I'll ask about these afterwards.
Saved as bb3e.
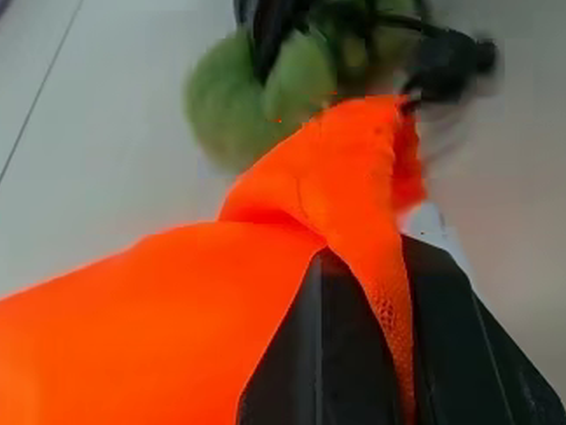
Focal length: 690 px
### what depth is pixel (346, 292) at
Estimated at 76 millimeters.

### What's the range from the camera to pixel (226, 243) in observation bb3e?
Looks like 133 millimeters.

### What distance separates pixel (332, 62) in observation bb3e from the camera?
The camera is 184 millimeters from pixel (332, 62) in observation bb3e.

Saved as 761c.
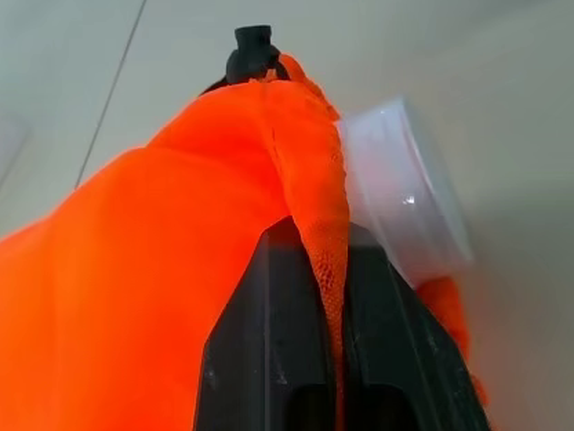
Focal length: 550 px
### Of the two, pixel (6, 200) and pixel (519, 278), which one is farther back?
Pixel (6, 200) is more distant.

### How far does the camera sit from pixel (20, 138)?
The camera is 355 millimeters from pixel (20, 138).

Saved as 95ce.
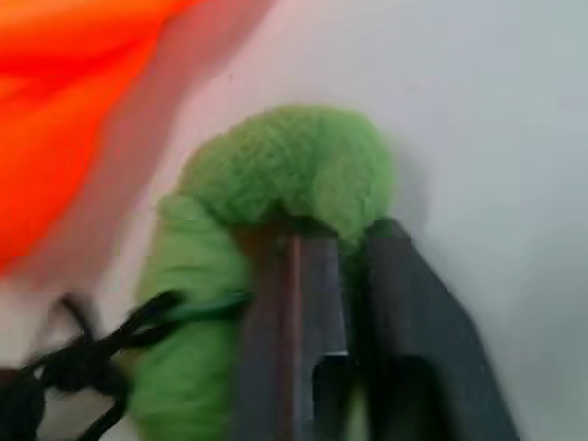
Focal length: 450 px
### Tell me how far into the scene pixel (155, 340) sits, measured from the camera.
Pixel (155, 340) sits about 85 millimeters away.

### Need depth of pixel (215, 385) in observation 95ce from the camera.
Close to 78 millimeters.

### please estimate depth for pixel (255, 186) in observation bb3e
126 millimeters, roughly.

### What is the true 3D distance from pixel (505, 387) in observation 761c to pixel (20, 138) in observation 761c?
341 millimeters

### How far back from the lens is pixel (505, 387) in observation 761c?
It's roughly 109 millimeters from the lens.

